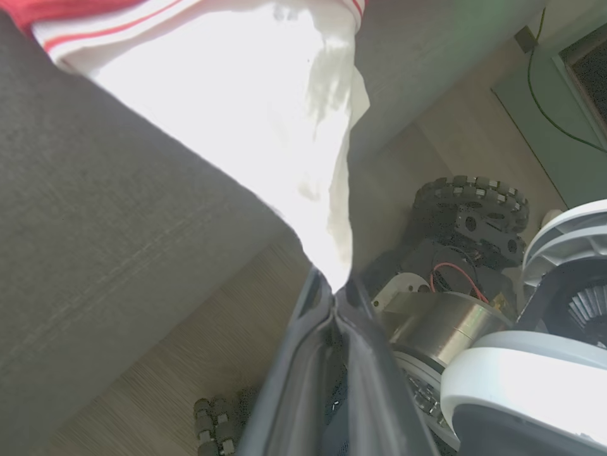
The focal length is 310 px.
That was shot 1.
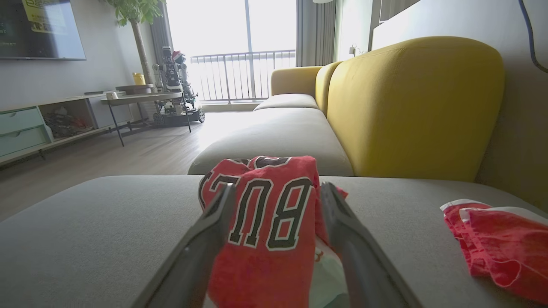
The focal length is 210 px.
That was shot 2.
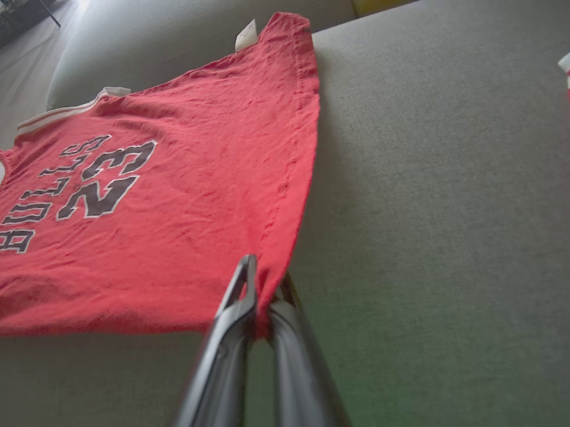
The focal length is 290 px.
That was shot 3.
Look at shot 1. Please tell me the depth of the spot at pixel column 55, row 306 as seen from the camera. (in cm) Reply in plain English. That's 14.8 cm.
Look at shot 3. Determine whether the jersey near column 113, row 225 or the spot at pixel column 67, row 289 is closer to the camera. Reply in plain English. I'd say the spot at pixel column 67, row 289.
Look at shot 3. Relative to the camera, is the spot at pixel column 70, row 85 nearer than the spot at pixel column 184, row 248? nope
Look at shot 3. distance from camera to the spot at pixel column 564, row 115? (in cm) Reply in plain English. The depth is 18.8 cm.
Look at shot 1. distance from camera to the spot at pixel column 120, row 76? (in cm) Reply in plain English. That's 14.0 cm.
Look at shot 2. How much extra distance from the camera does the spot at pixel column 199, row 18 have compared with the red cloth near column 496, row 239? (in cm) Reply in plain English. Looks like 305.2 cm.
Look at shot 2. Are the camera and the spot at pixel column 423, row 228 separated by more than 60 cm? nope
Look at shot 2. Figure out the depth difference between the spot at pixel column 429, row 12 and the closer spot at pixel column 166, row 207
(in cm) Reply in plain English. Roughly 42.4 cm.
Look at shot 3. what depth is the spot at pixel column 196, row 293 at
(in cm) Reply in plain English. 15.1 cm.
